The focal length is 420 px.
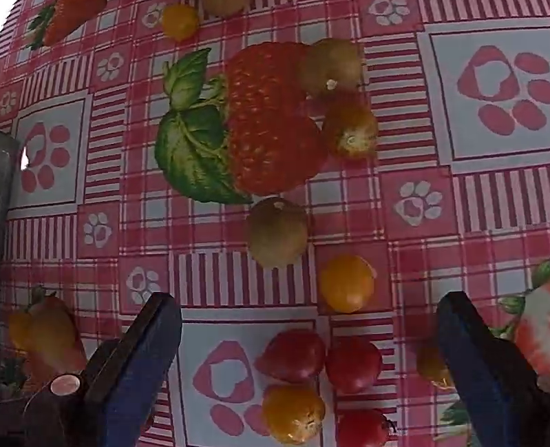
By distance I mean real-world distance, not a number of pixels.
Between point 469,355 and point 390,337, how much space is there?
0.245ft

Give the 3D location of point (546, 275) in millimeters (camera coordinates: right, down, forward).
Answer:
(108, 23, 145)

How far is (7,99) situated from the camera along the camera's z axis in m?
0.25

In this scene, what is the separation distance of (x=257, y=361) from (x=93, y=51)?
7.84 inches

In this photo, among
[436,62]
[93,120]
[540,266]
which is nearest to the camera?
[540,266]

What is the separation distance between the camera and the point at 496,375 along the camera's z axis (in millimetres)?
75

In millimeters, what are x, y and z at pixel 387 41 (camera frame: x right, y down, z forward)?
(51, -83, 176)

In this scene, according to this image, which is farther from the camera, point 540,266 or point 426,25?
point 426,25

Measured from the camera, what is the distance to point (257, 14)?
198 millimetres

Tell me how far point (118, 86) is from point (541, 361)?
24.7 centimetres

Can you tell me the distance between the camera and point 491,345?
84mm

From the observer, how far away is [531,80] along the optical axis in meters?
0.15

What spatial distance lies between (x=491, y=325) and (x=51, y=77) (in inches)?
10.94

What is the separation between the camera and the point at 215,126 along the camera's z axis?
194 mm

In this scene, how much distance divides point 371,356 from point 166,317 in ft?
0.26

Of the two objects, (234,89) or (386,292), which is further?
(234,89)

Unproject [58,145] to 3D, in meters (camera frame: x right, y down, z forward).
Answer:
(-0.128, -0.043, 0.223)

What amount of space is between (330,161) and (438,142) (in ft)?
0.15

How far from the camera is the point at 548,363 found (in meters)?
0.14

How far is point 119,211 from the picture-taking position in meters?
0.20

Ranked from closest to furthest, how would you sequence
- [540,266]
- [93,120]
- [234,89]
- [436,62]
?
[540,266] → [436,62] → [234,89] → [93,120]

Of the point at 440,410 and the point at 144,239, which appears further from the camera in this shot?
the point at 144,239

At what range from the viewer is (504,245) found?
15.3 cm
